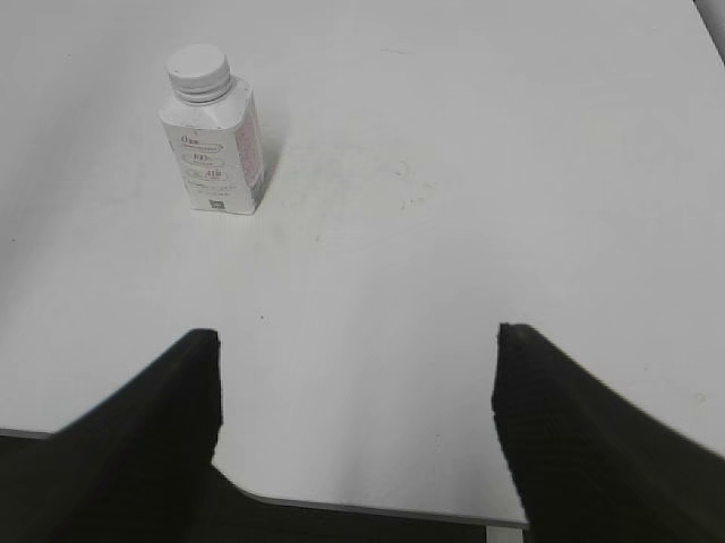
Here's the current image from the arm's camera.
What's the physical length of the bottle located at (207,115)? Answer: Approx. 12.6 cm.
